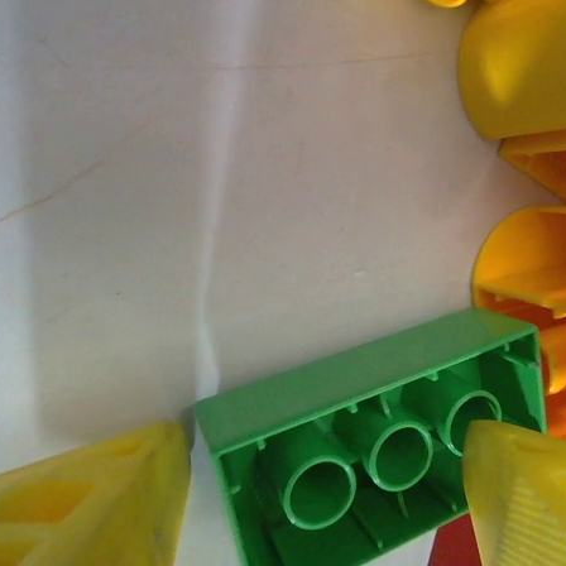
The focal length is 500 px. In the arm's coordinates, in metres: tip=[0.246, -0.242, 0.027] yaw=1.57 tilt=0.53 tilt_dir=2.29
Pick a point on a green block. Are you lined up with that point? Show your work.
Green block: at (335, 451)
Going straight down, the gripper lands at: (326, 446)
Offset right in the image ≈ 0.000 m
Offset up in the image ≈ 0.001 m
Image right, in the arm's axes = (cos(yaw), sin(yaw)) = (cos(1.57), sin(1.57)) = (0.001, 1.000)
Image up, in the arm's axes = (-sin(yaw), cos(yaw)) = (-1.000, 0.001)
Move = offset right × image right + offset up × image up = 0.000 × (0.001, 1.000) + 0.001 × (-1.000, 0.001) = (-0.001, 0.000) m
Goal = tip + move = (0.246, -0.242) + (-0.001, 0.000) = (0.245, -0.242) m
Length of the move = √((-0.001)² + 0.000²) = 0.001 m
Lined up (within 0.02 m)? 0.001 < 0.02, so yes
